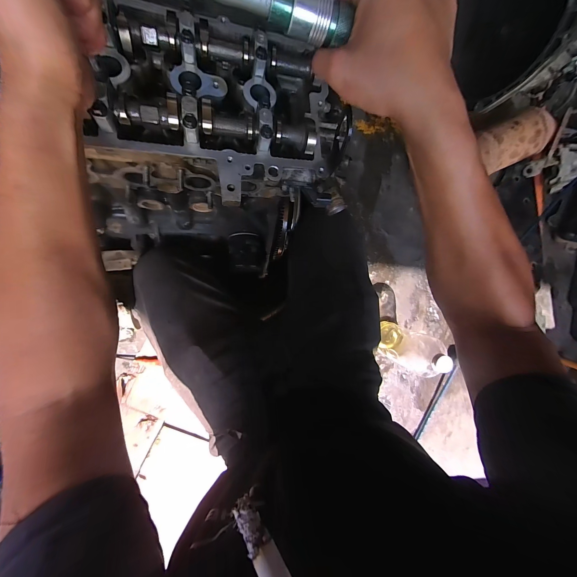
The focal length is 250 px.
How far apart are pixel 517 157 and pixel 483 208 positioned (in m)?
0.798

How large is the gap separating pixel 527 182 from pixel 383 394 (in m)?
0.905

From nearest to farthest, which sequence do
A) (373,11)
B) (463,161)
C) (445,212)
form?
1. (373,11)
2. (463,161)
3. (445,212)

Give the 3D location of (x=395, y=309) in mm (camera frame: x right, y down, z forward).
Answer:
(368, 73, 864)

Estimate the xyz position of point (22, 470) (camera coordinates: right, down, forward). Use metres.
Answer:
(-0.193, 0.132, 0.182)

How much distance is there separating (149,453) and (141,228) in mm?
689

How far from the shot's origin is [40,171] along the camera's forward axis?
0.186 meters

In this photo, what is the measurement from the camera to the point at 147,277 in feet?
1.537

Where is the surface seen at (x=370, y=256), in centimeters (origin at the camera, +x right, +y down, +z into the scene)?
(27.2, -10.7, 82.6)

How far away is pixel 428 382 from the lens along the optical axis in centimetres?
89.3

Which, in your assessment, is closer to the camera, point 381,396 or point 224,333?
point 224,333

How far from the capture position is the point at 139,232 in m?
0.501

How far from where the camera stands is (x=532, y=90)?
88.3 cm

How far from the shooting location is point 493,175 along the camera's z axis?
0.890 m

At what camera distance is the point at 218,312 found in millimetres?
461

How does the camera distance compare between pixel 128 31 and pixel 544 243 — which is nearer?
pixel 128 31

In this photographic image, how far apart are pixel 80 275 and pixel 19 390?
0.094 metres

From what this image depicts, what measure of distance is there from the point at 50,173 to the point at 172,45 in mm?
210

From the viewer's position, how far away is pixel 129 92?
0.899 feet

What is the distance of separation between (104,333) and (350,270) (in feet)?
1.302

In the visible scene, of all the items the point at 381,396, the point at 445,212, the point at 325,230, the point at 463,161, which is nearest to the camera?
the point at 463,161

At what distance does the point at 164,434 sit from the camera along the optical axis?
0.774 m

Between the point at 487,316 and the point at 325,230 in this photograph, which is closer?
the point at 487,316
